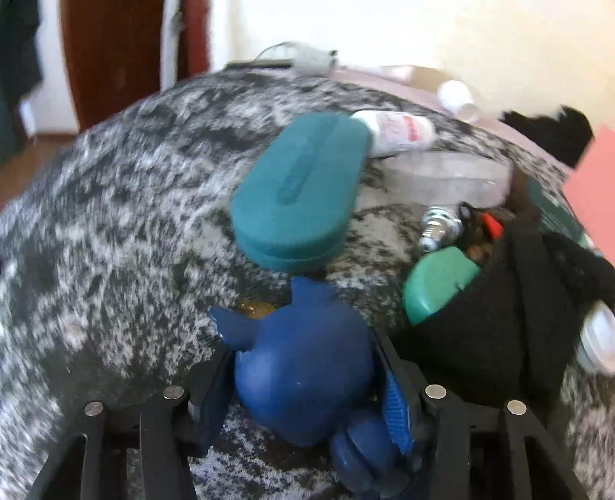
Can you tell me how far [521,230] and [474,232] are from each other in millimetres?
34

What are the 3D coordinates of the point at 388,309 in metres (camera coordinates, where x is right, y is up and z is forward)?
(0.042, -0.025, 0.129)

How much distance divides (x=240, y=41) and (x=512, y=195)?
2.382ft

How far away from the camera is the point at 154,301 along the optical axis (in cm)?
11.7

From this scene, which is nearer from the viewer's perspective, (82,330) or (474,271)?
(82,330)

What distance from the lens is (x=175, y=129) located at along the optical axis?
232 millimetres

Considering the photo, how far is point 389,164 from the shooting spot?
191mm

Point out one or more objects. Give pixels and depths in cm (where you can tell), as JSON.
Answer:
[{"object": "black glove", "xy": [511, 308], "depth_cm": 10.7}, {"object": "teal oblong case", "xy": [300, 189], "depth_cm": 13.0}, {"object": "green lid", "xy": [438, 285], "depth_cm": 12.5}, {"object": "white bottle", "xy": [400, 131], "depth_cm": 20.2}, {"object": "clear plastic case", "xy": [446, 181]}]

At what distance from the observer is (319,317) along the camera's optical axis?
0.090m

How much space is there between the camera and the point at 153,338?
0.347ft

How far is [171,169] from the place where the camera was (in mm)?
185

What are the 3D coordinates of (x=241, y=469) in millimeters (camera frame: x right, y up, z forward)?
(-24, -80, 79)

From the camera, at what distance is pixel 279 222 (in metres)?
0.119

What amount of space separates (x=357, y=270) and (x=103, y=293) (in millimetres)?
136

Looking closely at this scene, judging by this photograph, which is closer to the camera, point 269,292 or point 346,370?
point 346,370

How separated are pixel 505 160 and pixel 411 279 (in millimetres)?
287

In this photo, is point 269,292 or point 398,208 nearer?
point 269,292

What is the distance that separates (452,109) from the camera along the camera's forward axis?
33.3cm
